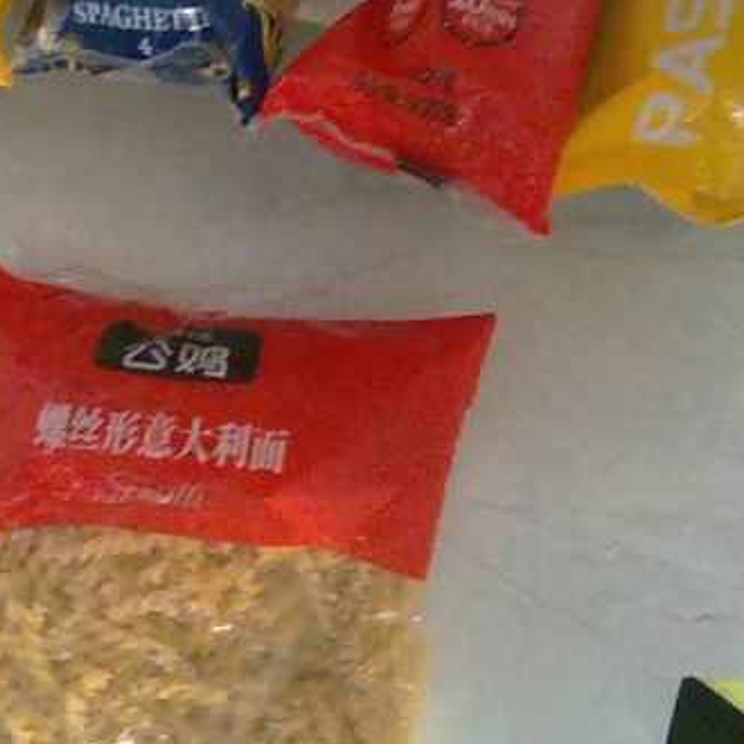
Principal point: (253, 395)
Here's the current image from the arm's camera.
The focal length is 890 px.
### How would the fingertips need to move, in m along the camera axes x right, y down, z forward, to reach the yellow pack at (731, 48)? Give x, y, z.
[0.118, -0.122, 0.126]

